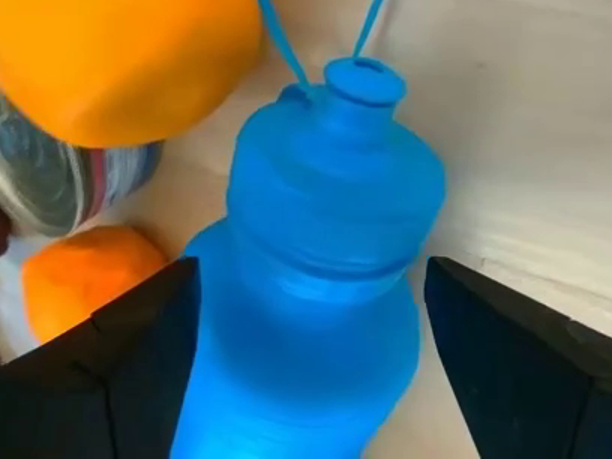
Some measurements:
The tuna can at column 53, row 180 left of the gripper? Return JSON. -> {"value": true}
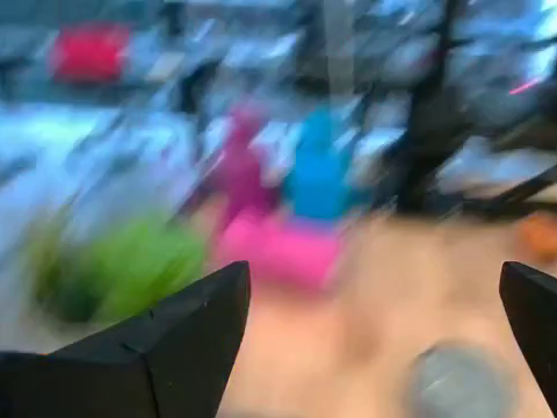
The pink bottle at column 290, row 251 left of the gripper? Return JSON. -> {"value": true}
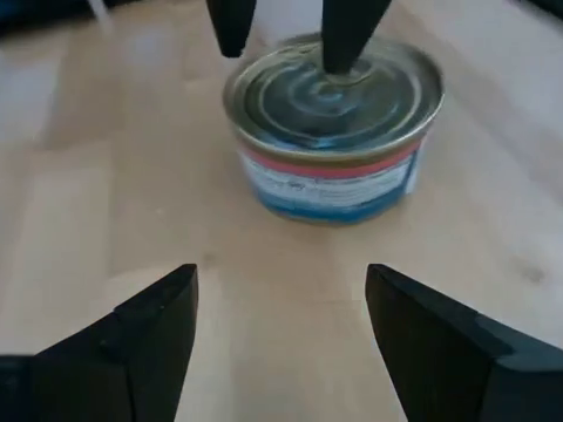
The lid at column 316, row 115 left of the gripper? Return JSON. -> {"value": false}
